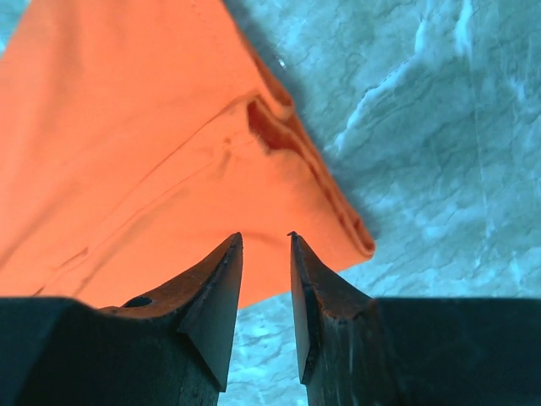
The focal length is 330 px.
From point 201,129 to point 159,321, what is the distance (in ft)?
0.465

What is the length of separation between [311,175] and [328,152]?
0.014 m

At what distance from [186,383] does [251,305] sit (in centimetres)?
16.5

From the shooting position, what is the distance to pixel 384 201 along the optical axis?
170 millimetres

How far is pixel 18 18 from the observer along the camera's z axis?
0.597ft

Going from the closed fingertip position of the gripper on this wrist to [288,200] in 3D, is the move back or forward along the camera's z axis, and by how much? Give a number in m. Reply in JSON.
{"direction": "forward", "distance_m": 0.033}

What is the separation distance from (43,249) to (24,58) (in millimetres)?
148

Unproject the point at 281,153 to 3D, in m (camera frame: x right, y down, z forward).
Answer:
(0.002, -0.024, 0.169)

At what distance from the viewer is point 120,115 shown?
0.191 meters

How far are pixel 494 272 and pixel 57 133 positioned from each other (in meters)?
0.269

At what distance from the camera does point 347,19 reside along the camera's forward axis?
0.139 metres

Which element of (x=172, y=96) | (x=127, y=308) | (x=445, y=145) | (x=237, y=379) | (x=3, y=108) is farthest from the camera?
(x=237, y=379)

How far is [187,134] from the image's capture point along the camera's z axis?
0.184 meters

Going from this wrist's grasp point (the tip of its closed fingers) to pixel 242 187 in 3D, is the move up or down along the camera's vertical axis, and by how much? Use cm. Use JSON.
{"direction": "up", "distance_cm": 2.6}

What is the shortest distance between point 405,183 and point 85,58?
0.183m

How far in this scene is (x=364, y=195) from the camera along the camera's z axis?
0.563 feet

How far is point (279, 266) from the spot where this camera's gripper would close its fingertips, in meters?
0.062

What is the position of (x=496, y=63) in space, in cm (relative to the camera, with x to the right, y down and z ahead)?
(8.8, -5.5, 13.2)

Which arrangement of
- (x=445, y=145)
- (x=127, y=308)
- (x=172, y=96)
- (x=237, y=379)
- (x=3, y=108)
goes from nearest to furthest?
(x=127, y=308) → (x=445, y=145) → (x=172, y=96) → (x=3, y=108) → (x=237, y=379)

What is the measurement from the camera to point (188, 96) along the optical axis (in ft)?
0.572

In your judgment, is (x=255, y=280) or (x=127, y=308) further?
(x=255, y=280)

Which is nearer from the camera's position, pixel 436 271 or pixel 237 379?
pixel 436 271

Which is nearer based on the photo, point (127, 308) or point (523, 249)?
point (127, 308)

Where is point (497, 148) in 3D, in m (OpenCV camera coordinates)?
(0.097, -0.023, 0.145)

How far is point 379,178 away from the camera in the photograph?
0.543ft

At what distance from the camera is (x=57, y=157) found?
220mm

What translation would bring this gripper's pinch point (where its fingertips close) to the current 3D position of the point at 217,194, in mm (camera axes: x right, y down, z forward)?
(-28, -22, 36)
